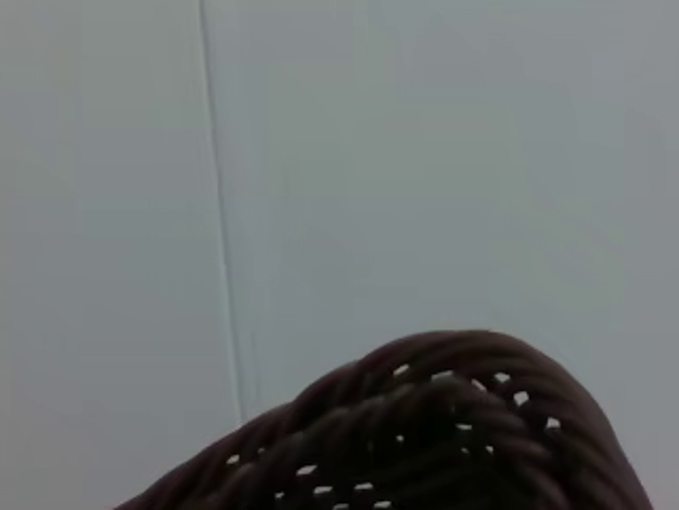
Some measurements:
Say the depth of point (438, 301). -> Maybe 61.0 cm.
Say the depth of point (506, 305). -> Maybe 58.1 cm.
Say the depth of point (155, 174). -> Maybe 78.7 cm.
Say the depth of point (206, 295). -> Maybe 73.7 cm.
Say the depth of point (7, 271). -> Maybe 91.3 cm.
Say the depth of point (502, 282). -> Maybe 58.4 cm.
